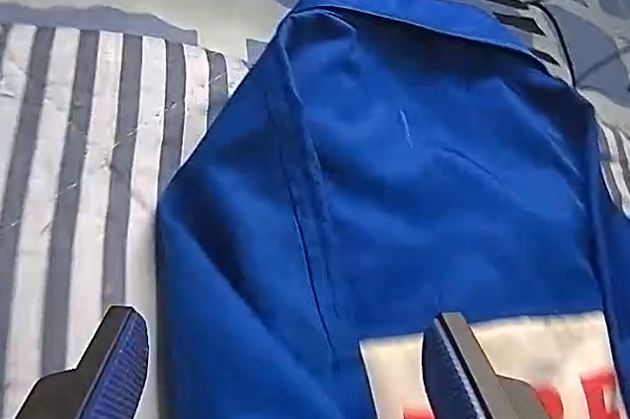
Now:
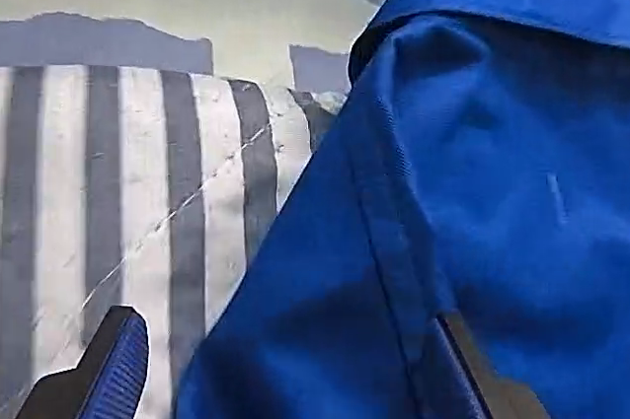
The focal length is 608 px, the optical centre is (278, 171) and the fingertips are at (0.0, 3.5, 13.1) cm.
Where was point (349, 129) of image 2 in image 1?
[262, 77]
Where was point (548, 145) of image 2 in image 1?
[404, 98]
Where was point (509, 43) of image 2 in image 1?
[375, 29]
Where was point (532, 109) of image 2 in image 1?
[392, 74]
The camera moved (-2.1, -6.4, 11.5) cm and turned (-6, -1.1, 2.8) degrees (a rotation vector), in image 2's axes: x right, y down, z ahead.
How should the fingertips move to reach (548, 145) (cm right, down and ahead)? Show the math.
Match in image 1: (404, 98)
Lens distortion: too large to triangulate
Estimated depth ≈ 16.9 cm
Right of the camera ≈ 8.1 cm
Down from the camera ≈ -0.8 cm
Offset = (right, down, depth) − fingertips = (8.1, -0.8, 16.9) − (0.0, 3.5, 13.1) = (8.1, -4.3, 3.8) cm
If I closed now, would that point be between the fingertips? no
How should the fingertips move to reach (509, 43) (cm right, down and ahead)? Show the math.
Match in image 1: (375, 29)
Lens distortion: too large to triangulate
Estimated depth ≈ 15.8 cm
Right of the camera ≈ 6.4 cm
Down from the camera ≈ -3.6 cm
Offset = (right, down, depth) − fingertips = (6.4, -3.6, 15.8) − (0.0, 3.5, 13.1) = (6.4, -7.1, 2.7) cm
If I closed now, would that point be between the fingertips? no
